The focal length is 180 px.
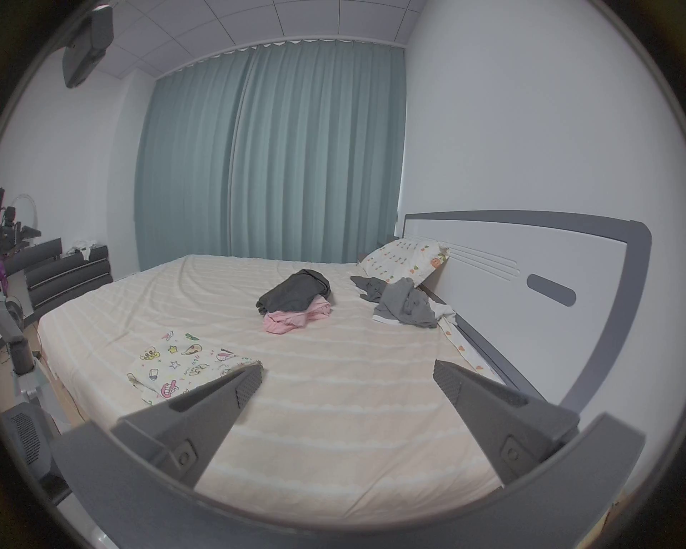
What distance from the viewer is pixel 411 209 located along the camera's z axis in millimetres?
1391

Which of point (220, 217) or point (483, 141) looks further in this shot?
point (220, 217)

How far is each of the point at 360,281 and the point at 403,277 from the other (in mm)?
299

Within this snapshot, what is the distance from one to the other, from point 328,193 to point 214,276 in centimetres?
120.8

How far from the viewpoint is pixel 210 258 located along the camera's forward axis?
4.618 ft

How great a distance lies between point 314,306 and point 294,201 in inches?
52.59

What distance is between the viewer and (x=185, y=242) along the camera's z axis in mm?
1678

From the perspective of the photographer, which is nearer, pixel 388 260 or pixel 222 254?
pixel 388 260

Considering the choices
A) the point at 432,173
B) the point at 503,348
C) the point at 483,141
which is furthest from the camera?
the point at 432,173

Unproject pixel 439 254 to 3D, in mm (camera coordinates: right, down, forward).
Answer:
(462, -97, 817)

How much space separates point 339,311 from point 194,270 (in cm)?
106.4

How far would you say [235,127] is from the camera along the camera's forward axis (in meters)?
1.39

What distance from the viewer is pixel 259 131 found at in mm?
1440

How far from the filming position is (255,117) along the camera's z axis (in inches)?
54.67

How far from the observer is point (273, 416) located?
0.29m

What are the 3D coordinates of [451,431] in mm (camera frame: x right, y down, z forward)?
(213, 305, 259)

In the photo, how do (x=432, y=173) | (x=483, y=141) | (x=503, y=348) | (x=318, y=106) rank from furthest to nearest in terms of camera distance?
1. (x=318, y=106)
2. (x=432, y=173)
3. (x=483, y=141)
4. (x=503, y=348)

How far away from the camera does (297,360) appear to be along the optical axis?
449 millimetres

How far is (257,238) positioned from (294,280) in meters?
1.29

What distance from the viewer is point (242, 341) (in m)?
0.49

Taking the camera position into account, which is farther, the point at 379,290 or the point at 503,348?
the point at 379,290

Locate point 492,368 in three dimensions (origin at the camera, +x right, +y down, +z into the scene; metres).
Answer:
(0.444, 0.278, 0.419)

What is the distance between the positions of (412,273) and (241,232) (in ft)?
5.49
